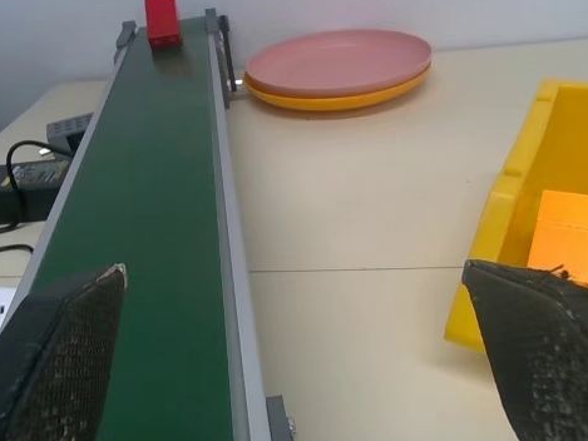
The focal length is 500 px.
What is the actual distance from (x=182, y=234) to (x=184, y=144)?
0.342ft

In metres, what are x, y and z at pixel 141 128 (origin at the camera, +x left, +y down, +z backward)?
(0.109, -0.066, -0.346)

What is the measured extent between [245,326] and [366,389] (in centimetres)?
8.3

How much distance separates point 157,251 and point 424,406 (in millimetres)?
136

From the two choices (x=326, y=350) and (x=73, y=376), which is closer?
(x=73, y=376)

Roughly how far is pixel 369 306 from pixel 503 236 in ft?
0.28

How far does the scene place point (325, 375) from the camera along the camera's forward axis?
0.24m

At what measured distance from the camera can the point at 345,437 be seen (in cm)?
20.8

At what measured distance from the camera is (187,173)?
0.921ft

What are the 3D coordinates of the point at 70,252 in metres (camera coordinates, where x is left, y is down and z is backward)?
(0.105, 0.015, -0.226)

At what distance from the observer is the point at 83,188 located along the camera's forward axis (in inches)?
10.91

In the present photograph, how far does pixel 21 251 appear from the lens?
0.35m

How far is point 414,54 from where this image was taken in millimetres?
552

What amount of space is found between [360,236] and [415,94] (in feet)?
0.81

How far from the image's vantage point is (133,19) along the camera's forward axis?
2.061 feet

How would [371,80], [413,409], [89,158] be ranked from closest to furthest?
[413,409]
[89,158]
[371,80]

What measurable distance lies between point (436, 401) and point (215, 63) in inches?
13.90

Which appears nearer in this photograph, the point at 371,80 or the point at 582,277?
the point at 582,277

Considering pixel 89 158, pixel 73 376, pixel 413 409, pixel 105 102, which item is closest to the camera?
pixel 73 376

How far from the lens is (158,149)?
31.1 cm

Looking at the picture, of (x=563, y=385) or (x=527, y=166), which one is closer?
(x=563, y=385)

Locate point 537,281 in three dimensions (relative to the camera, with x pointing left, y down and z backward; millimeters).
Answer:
(-39, 10, -82)

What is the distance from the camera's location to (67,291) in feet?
0.25
